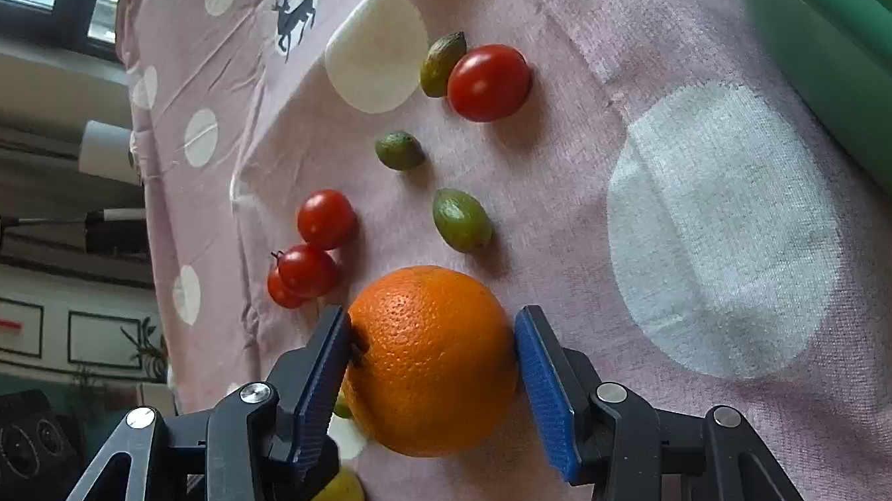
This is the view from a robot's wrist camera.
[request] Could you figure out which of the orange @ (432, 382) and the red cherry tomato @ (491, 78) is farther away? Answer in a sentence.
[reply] Of the orange @ (432, 382) and the red cherry tomato @ (491, 78), the camera is farther from the red cherry tomato.
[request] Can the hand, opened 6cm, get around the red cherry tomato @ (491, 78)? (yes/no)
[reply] yes
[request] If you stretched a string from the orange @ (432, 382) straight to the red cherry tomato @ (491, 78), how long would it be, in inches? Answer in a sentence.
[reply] A straight line from the orange @ (432, 382) to the red cherry tomato @ (491, 78) would be 4in long.
